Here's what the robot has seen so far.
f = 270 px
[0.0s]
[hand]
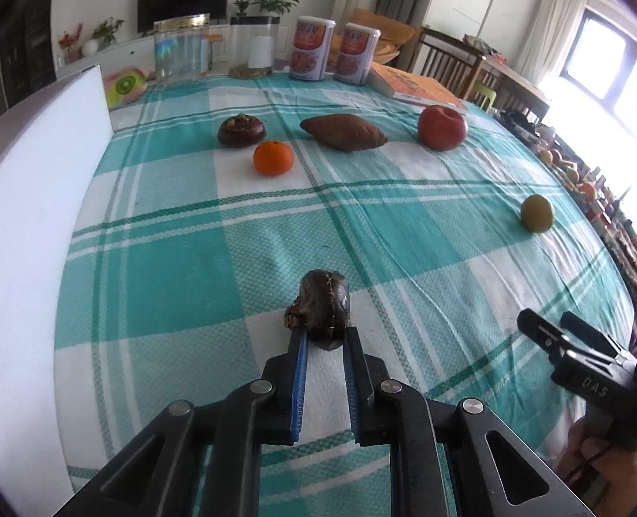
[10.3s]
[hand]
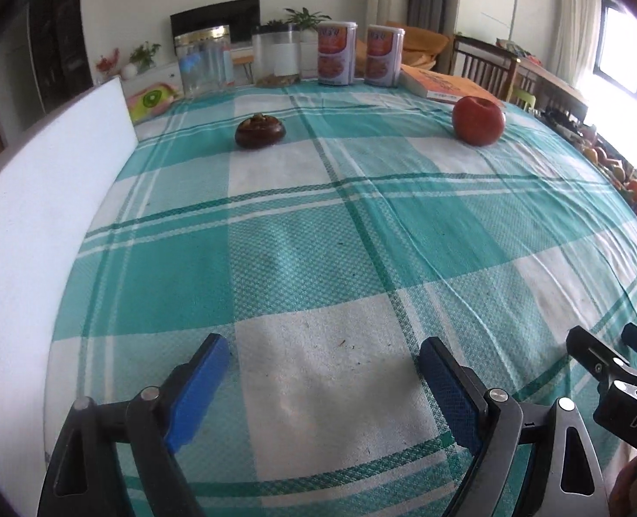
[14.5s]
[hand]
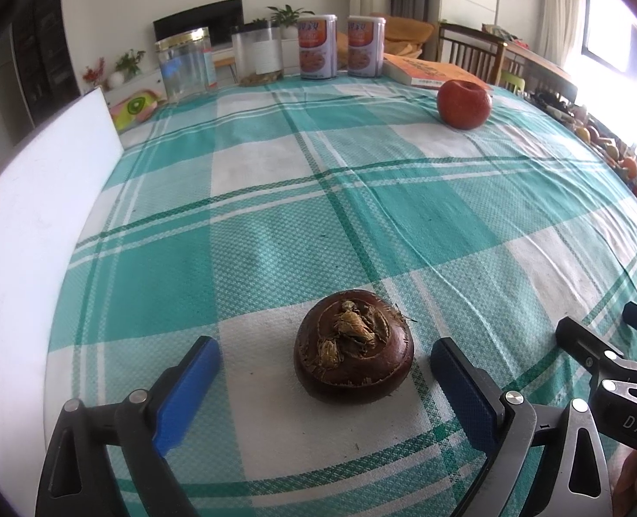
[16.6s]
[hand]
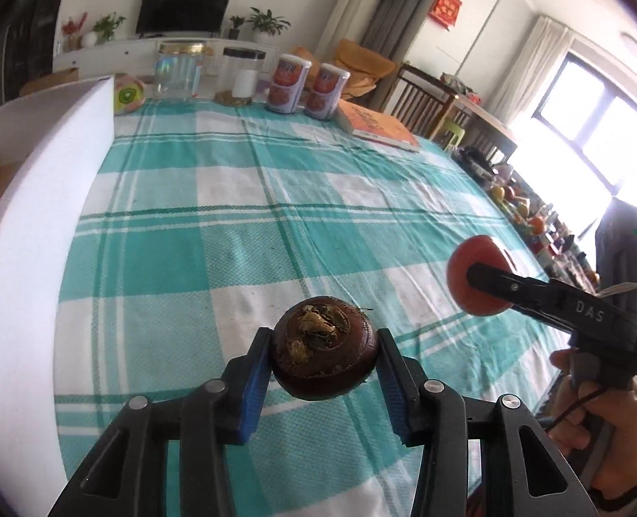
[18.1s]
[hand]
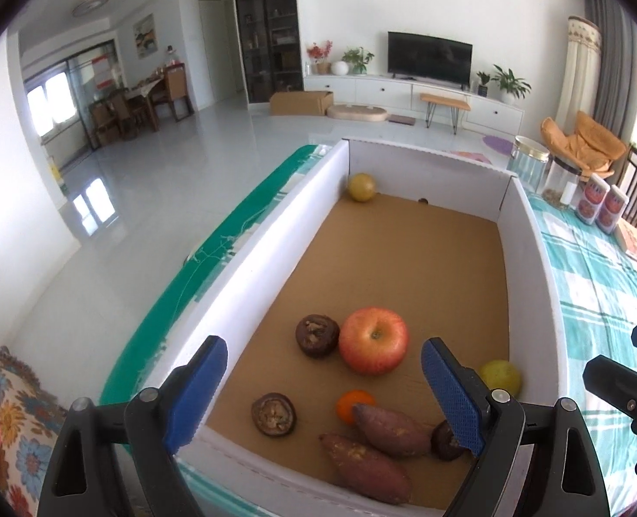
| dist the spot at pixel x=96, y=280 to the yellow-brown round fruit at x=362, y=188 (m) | 1.65 |
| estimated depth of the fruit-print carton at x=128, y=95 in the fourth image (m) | 0.31 |
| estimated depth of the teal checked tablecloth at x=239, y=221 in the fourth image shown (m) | 0.26 |
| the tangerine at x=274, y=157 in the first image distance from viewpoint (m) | 0.21 |
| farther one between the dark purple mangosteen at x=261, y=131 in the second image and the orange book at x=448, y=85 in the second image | orange book |
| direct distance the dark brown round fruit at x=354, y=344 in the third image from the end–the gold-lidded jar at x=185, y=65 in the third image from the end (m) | 0.45 |
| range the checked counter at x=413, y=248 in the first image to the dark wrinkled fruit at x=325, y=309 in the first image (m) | 0.12 |
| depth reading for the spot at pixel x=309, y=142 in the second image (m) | 0.24 |
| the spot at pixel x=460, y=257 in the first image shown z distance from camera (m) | 0.21 |
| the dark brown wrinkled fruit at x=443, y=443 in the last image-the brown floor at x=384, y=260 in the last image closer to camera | dark brown wrinkled fruit |
